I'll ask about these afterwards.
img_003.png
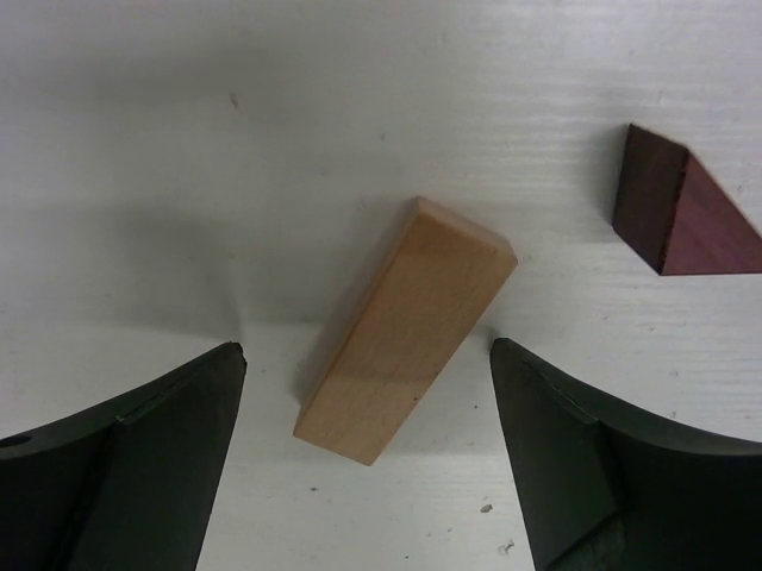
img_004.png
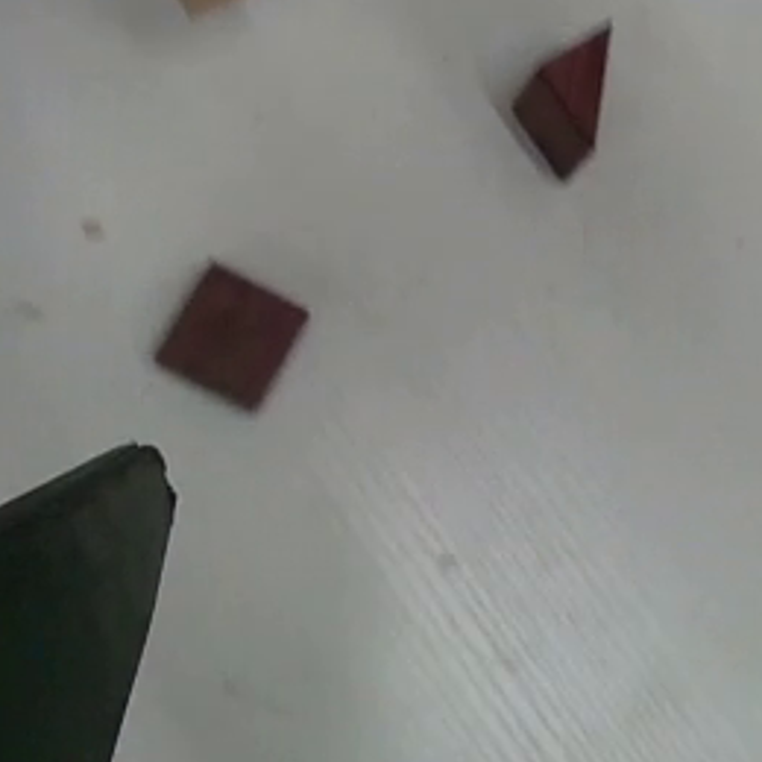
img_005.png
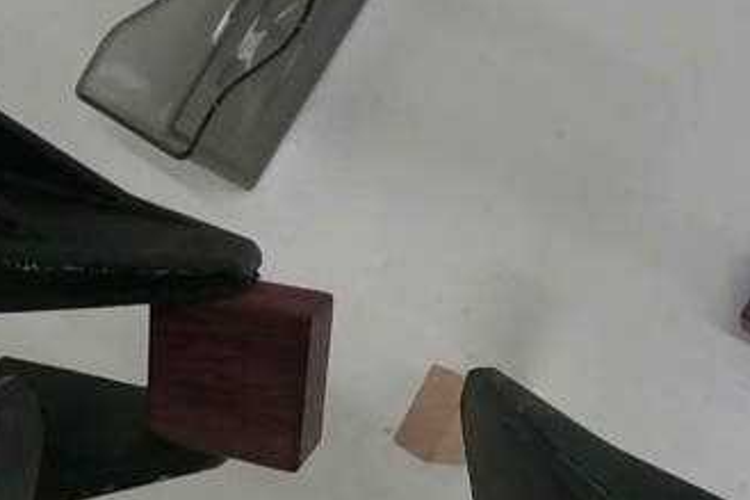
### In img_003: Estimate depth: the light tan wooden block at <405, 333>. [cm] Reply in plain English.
Maybe 13.5 cm.

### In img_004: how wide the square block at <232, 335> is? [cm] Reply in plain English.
That'd be about 2.9 cm.

